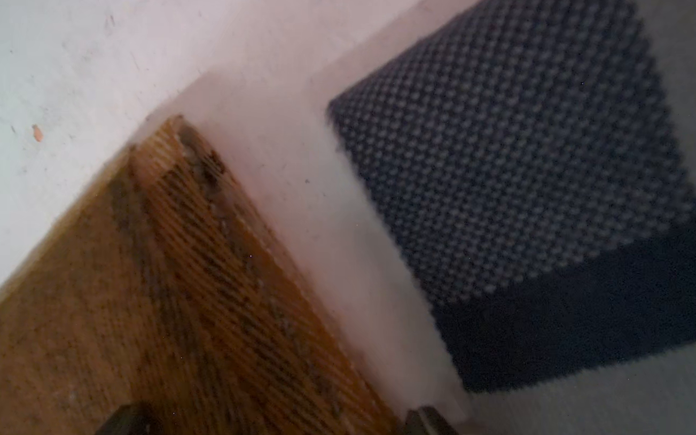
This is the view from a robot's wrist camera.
how much further back is point (x=278, y=187) compared to point (x=219, y=308)
In inches, please.
Around 1 inch
7 inches: is the grey scarf located at (x=509, y=153) farther than that from the camera? (Y/N)
N
How far off is point (x=660, y=301) from whoever took this picture? In inches, please.
Around 3 inches
